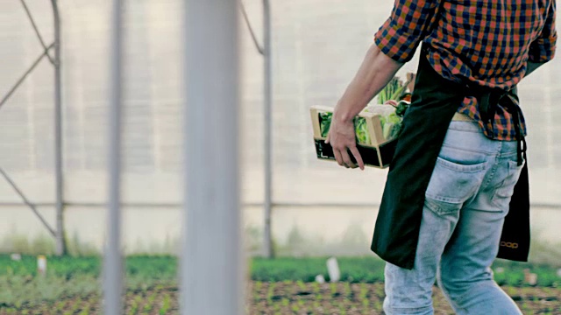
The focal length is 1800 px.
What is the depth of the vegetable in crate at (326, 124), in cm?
610.4
